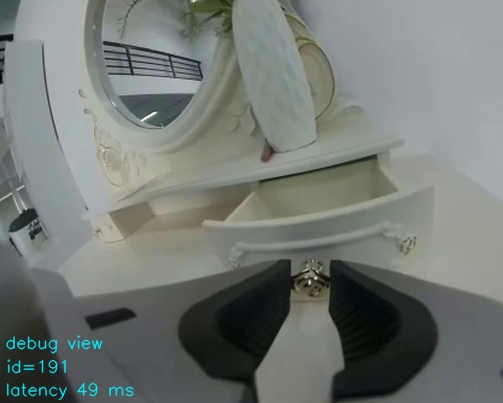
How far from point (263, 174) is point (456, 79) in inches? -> I'd say 14.1in.
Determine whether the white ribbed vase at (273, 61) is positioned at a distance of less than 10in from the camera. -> yes
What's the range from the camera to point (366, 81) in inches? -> The depth is 8.5in.
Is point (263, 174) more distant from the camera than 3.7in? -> yes
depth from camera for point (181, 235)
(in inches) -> Around 13.9in.
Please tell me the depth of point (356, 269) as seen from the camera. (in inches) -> It's roughly 3.3in from the lens.
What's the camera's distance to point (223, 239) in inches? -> Estimated at 5.6in.
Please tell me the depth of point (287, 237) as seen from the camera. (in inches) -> Depth: 4.7in.
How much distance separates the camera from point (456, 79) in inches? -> The depth is 5.1in.
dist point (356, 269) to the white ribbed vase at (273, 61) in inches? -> Close to 7.7in.
